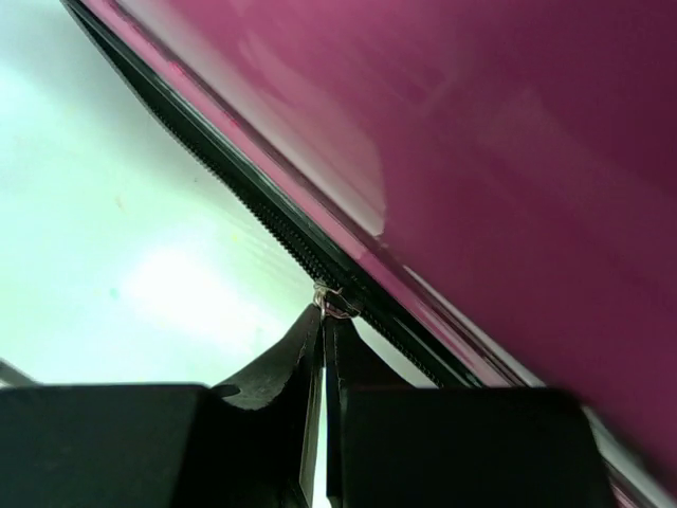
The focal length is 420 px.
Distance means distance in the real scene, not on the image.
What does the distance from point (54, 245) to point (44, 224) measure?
0.58 inches

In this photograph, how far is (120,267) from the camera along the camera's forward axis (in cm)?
26.1

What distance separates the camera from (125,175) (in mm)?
261

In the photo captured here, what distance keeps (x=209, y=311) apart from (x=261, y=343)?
3.7 centimetres

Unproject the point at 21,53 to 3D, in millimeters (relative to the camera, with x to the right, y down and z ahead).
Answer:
(-208, -133, 271)

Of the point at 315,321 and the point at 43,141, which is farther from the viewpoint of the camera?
the point at 43,141

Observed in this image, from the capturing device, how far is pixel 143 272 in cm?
25.9

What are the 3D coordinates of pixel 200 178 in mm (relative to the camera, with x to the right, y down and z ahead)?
(-86, -48, 256)

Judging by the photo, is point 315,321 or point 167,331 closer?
point 315,321

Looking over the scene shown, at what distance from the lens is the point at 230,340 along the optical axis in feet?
0.827

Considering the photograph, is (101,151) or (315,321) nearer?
(315,321)

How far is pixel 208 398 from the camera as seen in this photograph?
0.110 ft

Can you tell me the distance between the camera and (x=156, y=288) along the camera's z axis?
25.8cm

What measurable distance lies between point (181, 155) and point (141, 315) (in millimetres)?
103

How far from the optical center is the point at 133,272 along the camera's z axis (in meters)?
0.260

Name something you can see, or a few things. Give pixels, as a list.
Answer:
- dark zip [254,212]

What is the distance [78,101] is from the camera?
0.266m

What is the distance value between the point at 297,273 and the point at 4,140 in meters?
0.215
